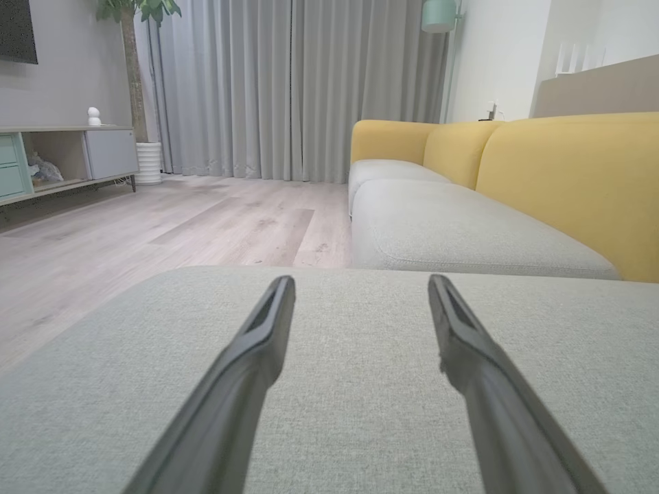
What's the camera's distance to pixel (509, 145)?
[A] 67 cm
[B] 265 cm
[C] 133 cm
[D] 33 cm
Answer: C
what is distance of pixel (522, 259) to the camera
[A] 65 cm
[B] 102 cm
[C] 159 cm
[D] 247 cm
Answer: A
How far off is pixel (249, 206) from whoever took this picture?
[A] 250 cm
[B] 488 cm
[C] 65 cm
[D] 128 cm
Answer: A
